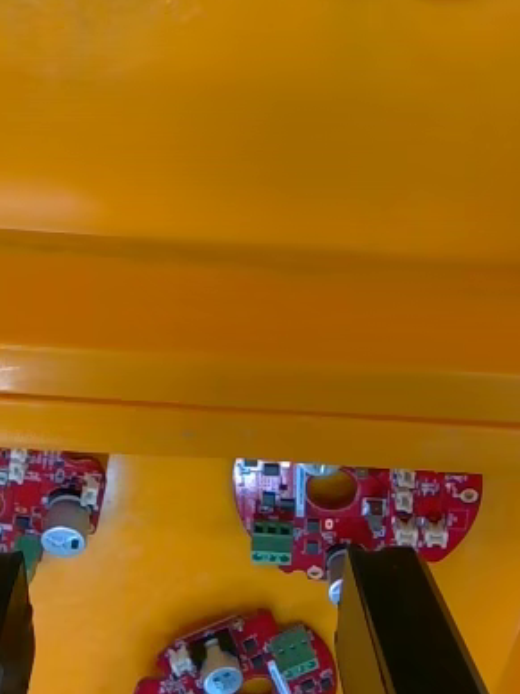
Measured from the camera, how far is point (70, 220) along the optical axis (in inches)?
8.72

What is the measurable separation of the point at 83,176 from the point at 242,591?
18.7 cm

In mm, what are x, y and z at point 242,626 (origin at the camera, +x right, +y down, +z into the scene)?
(-8, 114, 311)

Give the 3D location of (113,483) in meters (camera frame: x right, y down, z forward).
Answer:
(-0.056, 0.052, 0.275)

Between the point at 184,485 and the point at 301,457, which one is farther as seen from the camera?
the point at 184,485

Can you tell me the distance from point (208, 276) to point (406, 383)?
6.8 cm

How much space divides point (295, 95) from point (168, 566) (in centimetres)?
19.4

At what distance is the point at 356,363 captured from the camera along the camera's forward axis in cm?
18.6

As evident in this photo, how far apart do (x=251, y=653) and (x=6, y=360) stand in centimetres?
19.9

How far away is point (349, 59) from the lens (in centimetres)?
20.8

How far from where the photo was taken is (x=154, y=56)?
0.199 meters

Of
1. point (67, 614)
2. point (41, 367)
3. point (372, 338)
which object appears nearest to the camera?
point (41, 367)

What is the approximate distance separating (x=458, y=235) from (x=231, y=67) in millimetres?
95

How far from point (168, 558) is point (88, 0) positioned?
8.45 inches

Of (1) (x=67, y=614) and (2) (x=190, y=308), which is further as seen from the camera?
(1) (x=67, y=614)

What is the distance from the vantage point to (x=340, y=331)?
0.198 m

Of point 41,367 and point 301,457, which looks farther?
point 301,457

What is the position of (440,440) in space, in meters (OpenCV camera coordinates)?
(0.048, 0.024, 0.200)

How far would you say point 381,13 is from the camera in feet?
0.663

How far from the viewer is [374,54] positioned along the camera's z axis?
0.681ft

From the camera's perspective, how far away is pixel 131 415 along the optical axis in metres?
0.185

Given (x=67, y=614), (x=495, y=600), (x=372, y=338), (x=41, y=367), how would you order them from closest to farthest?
(x=41, y=367) < (x=372, y=338) < (x=67, y=614) < (x=495, y=600)

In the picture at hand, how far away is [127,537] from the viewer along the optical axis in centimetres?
28.9
